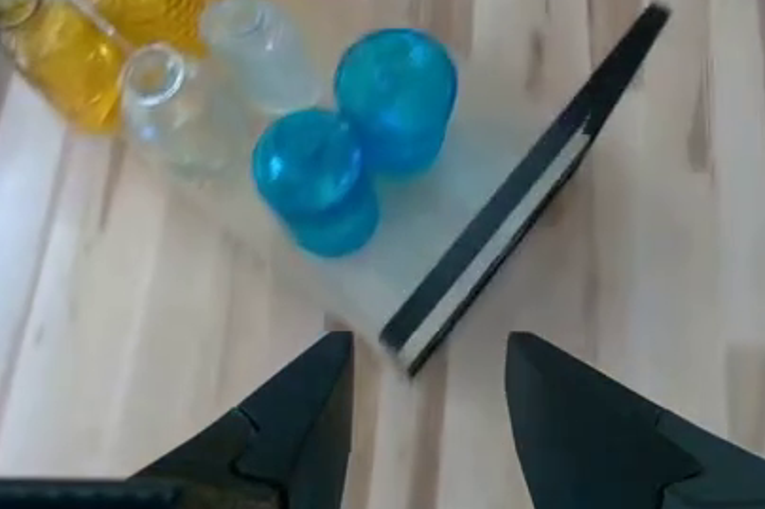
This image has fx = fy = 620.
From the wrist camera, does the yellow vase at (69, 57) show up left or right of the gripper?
For the yellow vase at (69, 57), it's left.
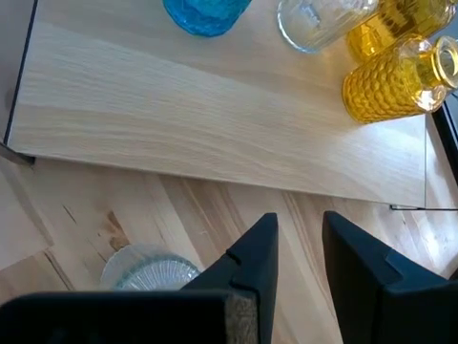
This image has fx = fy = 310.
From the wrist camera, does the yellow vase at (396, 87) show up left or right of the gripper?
For the yellow vase at (396, 87), it's right.
